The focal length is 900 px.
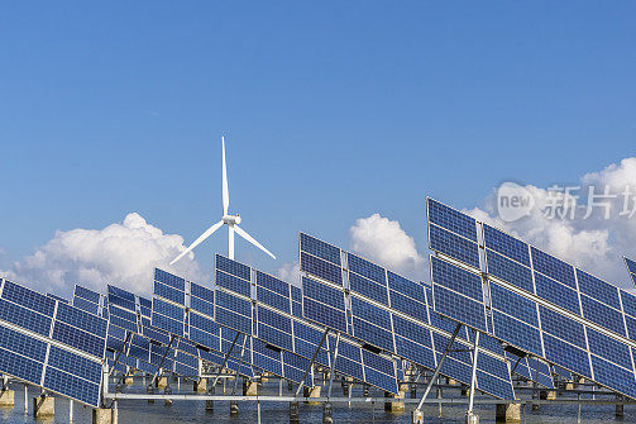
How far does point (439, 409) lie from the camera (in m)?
77.7

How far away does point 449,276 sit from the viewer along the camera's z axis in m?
49.4

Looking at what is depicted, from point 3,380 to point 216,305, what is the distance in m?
19.8

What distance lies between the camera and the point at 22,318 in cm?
5384

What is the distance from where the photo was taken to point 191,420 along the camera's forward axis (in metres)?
67.8

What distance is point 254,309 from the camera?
7761 centimetres

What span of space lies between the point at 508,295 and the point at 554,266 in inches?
201

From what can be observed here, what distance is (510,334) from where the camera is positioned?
48.7 metres

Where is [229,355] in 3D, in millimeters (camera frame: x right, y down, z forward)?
(-7743, 12492, 78036)

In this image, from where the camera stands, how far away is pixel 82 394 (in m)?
51.7

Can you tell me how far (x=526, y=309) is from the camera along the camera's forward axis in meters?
50.7

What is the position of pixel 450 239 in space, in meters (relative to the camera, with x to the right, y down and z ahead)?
(7.46, 1.57, 50.91)

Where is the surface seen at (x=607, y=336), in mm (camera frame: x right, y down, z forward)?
(16439, 7053, 51939)

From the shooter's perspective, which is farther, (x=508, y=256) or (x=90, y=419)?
(x=90, y=419)

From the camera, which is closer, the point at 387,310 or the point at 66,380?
the point at 66,380

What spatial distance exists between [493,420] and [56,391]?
3421 centimetres

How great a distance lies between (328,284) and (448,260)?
17309 mm

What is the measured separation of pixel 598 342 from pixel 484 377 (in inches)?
446

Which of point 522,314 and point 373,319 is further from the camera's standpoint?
point 373,319

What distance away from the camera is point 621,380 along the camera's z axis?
49.6 m

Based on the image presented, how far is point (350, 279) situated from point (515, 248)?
16.6 meters
